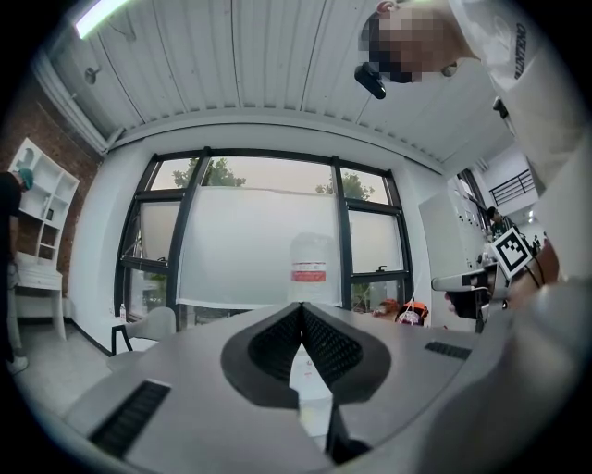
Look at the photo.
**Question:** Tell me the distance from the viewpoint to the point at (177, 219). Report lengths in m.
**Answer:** 1.2 m.

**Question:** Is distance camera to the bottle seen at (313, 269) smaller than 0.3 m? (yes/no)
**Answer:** No.

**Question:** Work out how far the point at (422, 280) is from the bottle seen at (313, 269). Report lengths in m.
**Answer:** 1.5 m.

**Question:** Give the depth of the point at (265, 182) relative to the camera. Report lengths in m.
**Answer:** 1.5 m.

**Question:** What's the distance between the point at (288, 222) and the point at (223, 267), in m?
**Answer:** 0.8 m.

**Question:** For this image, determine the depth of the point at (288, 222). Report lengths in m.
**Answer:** 1.4 m.

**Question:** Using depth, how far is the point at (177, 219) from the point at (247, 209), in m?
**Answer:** 0.8 m.

